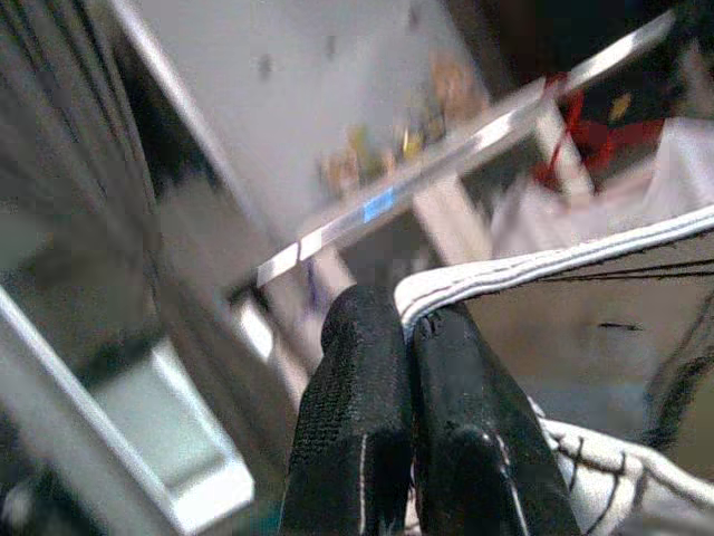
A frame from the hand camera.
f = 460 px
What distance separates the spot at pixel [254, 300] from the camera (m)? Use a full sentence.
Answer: The spot at pixel [254, 300] lies at roughly 0.667 m from the camera.
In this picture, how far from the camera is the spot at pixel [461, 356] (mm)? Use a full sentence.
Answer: In camera coordinates, the spot at pixel [461, 356] has a depth of 69 mm.
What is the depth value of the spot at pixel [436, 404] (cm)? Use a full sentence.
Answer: The z-distance from the camera to the spot at pixel [436, 404] is 6.3 cm.
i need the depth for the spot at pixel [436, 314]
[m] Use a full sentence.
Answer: The depth of the spot at pixel [436, 314] is 0.079 m.
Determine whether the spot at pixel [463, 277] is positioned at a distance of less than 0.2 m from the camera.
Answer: yep
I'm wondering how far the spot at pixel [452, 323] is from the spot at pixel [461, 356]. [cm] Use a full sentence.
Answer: The actual distance between the spot at pixel [461, 356] and the spot at pixel [452, 323] is close to 0.8 cm.
